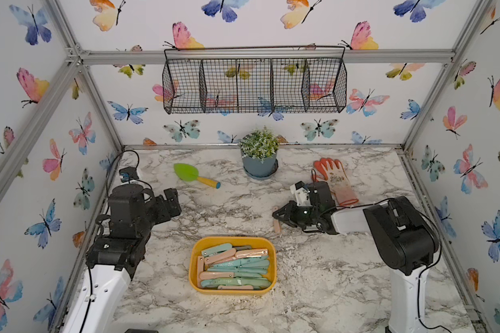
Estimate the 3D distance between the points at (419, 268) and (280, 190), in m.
0.57
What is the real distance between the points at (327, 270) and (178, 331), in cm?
45.5
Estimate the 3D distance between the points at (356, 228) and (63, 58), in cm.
96.9
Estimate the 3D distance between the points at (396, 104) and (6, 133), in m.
1.21
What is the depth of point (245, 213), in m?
1.03
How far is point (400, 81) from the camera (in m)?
1.05
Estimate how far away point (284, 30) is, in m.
0.92
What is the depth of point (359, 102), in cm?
112.9
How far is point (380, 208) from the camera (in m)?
0.60
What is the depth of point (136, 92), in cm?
106.8
